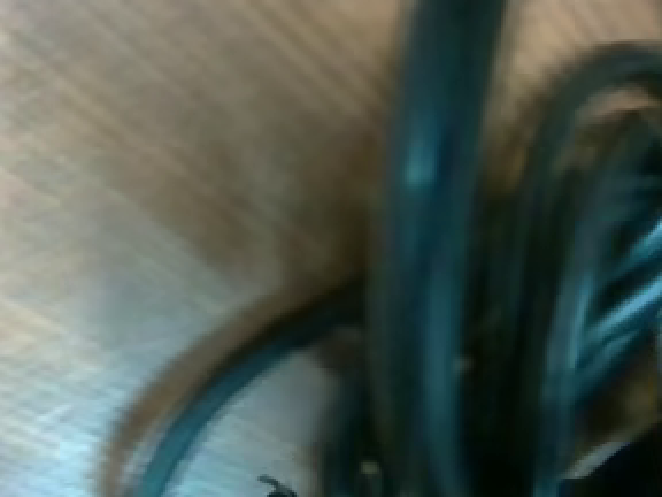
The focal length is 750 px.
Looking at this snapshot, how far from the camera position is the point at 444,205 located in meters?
0.10

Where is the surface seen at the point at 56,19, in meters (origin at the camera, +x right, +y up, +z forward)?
(-0.030, 0.025, 0.083)

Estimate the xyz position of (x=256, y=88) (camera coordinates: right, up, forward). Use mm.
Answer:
(-9, 20, 95)

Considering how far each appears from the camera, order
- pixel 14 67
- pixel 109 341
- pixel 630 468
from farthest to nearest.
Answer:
pixel 630 468 → pixel 109 341 → pixel 14 67

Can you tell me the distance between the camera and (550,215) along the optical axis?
0.11m

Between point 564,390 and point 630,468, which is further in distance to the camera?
point 630,468

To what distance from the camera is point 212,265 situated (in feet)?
0.34

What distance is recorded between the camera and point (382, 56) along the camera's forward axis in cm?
9.8

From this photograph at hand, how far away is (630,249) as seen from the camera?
0.12 metres

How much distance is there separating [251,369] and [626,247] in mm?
62

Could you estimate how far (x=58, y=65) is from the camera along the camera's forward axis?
0.282 feet

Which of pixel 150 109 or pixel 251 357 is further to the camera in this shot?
pixel 251 357

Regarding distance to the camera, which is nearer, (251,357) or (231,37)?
(231,37)

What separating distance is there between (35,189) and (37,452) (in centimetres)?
4.2

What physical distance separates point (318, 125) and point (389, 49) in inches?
0.53

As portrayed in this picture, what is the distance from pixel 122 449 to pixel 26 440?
1.4 centimetres

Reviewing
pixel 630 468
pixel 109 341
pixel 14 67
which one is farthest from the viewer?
pixel 630 468

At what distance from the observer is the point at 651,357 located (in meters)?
0.13

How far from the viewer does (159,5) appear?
0.09 m

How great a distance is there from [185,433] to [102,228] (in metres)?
0.04

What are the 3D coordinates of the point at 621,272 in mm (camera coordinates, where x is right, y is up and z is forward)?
(47, -4, 118)

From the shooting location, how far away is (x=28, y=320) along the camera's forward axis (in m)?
0.10
